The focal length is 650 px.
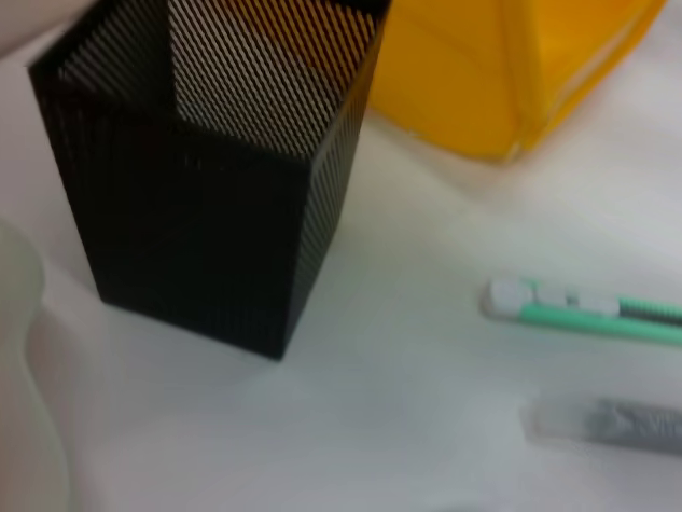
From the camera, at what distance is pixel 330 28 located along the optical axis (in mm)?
203

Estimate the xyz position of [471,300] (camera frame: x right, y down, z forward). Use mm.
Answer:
(52, 18, 263)

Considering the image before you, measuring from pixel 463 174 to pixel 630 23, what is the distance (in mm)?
97

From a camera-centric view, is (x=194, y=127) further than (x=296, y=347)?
No

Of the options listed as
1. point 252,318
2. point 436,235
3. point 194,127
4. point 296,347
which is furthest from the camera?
point 436,235

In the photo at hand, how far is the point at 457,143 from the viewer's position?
0.293 meters

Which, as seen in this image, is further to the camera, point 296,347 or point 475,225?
point 475,225

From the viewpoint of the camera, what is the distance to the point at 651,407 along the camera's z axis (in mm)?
242

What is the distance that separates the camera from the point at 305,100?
0.227 metres

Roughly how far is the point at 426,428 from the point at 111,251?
0.122m

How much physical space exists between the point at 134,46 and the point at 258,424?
12.7cm

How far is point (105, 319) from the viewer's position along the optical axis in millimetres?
238

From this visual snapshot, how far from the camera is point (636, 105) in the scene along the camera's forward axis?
0.342 meters

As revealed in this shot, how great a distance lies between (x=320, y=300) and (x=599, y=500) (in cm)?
12.0

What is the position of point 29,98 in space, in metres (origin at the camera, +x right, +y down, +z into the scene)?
(-0.137, -0.070, 0.291)

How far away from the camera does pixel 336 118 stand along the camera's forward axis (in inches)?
6.33

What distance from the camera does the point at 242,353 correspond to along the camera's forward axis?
237mm
